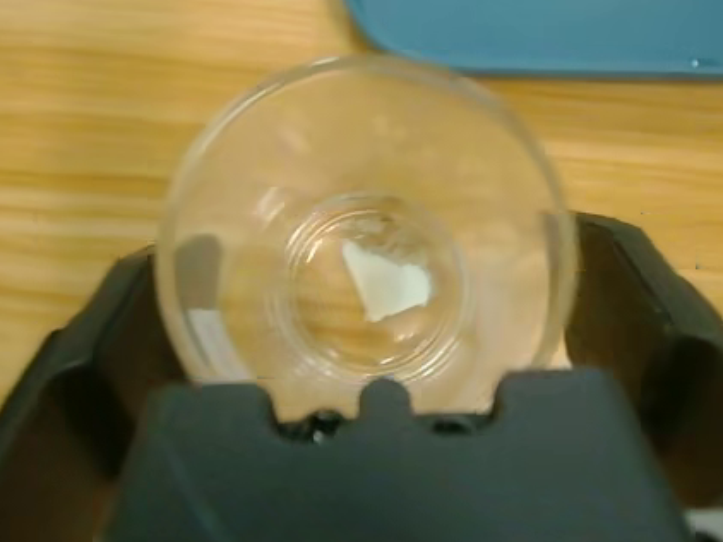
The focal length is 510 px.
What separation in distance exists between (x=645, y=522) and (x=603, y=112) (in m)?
0.163

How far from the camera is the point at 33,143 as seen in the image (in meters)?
0.178

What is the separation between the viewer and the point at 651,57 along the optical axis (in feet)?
0.569

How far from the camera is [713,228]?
0.554 feet

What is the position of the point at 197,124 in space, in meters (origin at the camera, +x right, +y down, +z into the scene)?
(-0.056, -0.050, 0.177)

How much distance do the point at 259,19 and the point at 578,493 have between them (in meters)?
0.182

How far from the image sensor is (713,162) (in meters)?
0.171

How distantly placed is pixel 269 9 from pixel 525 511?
0.603 ft

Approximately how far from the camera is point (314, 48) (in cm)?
17.9

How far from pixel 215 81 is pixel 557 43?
0.120 metres

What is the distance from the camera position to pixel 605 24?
0.176m

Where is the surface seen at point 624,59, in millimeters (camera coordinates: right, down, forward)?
(91, -73, 174)

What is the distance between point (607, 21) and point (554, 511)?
184mm

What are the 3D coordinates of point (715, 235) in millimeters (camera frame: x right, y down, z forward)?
(120, -12, 168)

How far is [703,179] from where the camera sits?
0.171 meters

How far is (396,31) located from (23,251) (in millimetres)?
148

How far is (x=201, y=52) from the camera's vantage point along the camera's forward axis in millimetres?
180

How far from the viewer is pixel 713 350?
0.074 m
